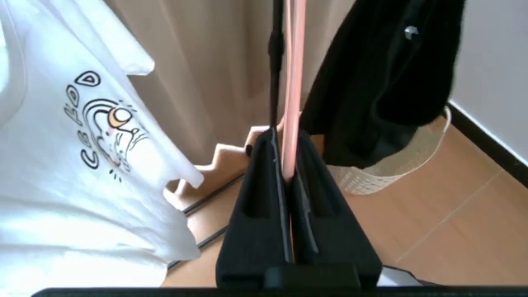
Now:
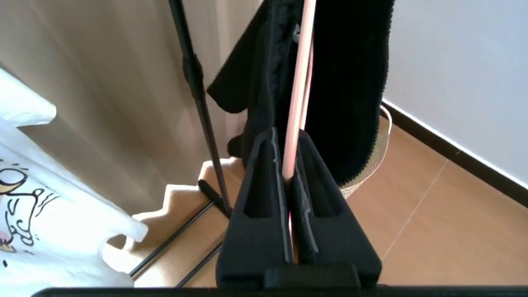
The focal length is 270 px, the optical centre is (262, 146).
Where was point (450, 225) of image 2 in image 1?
[489, 234]
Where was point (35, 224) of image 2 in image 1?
[129, 156]
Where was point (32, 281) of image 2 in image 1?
[133, 197]
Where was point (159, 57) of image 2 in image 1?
[239, 26]
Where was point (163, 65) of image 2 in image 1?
[240, 34]
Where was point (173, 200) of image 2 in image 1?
[221, 159]
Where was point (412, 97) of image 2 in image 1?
[479, 98]
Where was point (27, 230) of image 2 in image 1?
[125, 159]
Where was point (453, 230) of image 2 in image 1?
[490, 239]
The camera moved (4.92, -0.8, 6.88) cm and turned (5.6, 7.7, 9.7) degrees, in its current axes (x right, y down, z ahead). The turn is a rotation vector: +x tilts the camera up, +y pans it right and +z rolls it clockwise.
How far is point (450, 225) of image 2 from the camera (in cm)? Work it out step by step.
Match in image 1: (489, 234)
Lens distortion: small
Corrected for the turn = (489, 234) rotated by (-5.6, -7.7, -9.7) degrees = (451, 219)
Shift in y = 219 - 225 = -6 px, too small to triangulate
Estimated depth ≈ 115.3 cm
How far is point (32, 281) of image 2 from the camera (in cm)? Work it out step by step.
Match in image 1: (133, 197)
Lens distortion: small
Corrected for the turn = (133, 197) rotated by (-5.6, -7.7, -9.7) degrees = (95, 257)
Shift in x = 95 - 32 = 63 px
Pixels from centre = 95 - 262 = -167 px
Depth = (focal length × move right - pixels from centre × move ahead) / shift = (270 × 4.92 - (-167) × 6.88) / 63 = (1328.4 - (-1148.96)) / 63 = 2477.36 / 63 = 39.3 cm
